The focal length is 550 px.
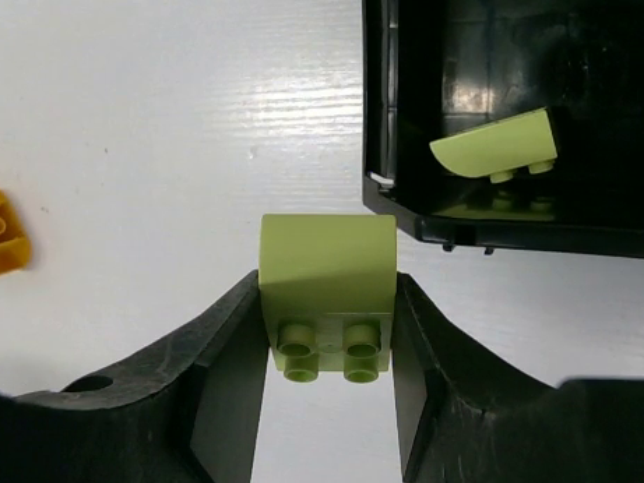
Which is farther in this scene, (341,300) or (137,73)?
(137,73)

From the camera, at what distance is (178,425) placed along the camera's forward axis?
0.072 meters

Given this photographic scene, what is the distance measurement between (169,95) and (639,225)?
0.253 m

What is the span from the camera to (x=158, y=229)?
346 mm

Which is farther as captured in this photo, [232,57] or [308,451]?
[308,451]

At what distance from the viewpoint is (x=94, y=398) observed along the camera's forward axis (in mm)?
66

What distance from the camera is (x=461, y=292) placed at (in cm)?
27.1

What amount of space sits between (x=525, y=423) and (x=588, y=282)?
22.7 centimetres

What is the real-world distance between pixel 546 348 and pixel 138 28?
28.0 cm

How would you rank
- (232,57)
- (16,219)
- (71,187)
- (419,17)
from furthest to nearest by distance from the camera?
(16,219), (71,187), (232,57), (419,17)

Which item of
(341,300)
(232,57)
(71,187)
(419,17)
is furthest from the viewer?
(71,187)

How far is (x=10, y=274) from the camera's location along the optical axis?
420mm

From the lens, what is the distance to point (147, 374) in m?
0.081

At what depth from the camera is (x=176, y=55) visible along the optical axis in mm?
307

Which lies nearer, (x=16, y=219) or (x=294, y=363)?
(x=294, y=363)

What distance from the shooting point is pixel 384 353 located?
0.463 feet

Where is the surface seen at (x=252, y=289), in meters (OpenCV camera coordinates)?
(-0.016, 0.011, 0.128)

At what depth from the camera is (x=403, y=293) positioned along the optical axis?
0.124m

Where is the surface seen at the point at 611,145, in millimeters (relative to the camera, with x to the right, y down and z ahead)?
(122, -40, 221)

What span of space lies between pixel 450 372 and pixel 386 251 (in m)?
0.048

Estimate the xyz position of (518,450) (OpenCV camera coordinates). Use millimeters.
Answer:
(16, 17, 45)

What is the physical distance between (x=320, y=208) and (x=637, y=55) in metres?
0.163

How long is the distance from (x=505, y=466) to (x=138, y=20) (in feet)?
1.065
